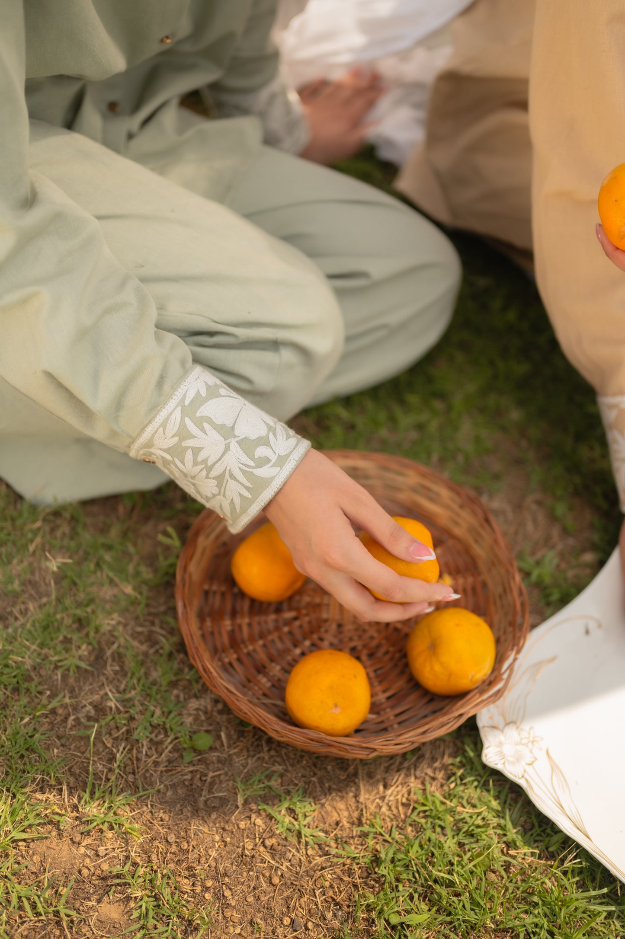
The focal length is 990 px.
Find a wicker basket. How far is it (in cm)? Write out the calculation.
Position in the image: (319, 621)
Edge pixels: (190, 656), (520, 579)
Apparent size = √((520 - 190)² + (656 - 579)²) = 339 px
Actual size ≈ 28.8 cm
Distance from the camera = focal length × actual size / apparent size = 990 × 28.8 / 339 = 84.1 cm
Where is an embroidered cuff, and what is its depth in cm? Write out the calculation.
Position in the image: (220, 448)
Edge pixels: (161, 410), (280, 486)
Apparent size = √((280 - 161)² + (486 - 410)²) = 141 px
Actual size ≈ 10.0 cm
Distance from the camera = focal length × actual size / apparent size = 990 × 10.0 / 141 = 70.2 cm
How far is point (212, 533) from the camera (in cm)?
86.4
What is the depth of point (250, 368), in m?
0.790
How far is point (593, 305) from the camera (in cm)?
83.5
